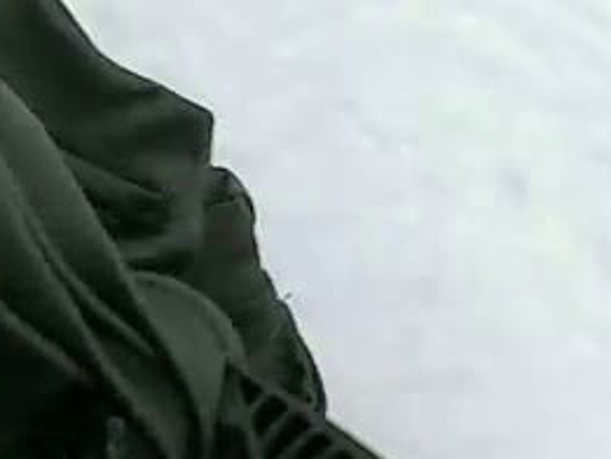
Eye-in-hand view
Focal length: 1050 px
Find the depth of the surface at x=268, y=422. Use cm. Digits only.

11.9

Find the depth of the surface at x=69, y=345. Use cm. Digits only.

12.5

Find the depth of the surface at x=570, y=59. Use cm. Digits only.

22.1

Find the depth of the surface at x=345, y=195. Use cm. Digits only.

21.9

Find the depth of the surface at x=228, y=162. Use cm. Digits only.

21.6

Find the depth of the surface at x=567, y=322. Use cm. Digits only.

22.4

